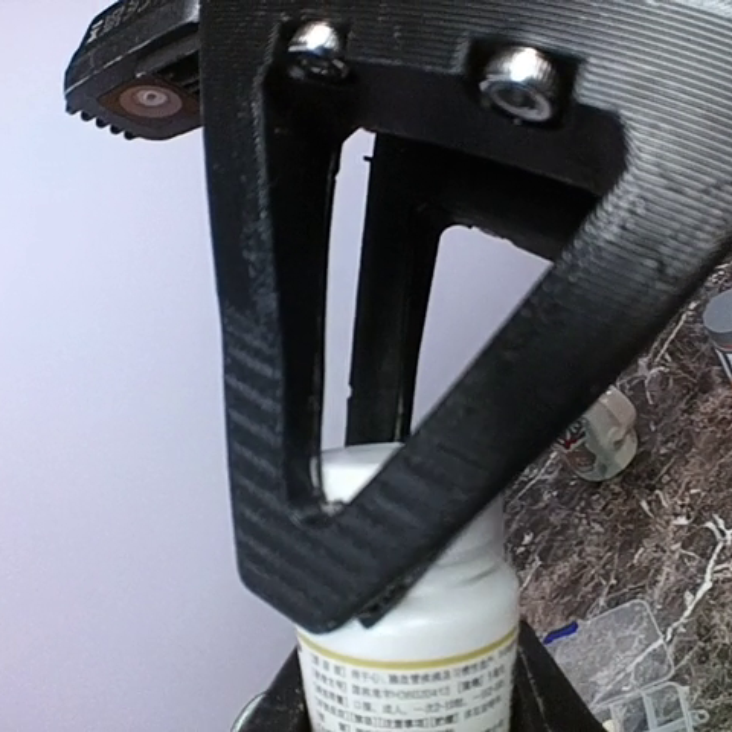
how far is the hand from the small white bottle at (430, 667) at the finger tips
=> Close to 3.3cm.
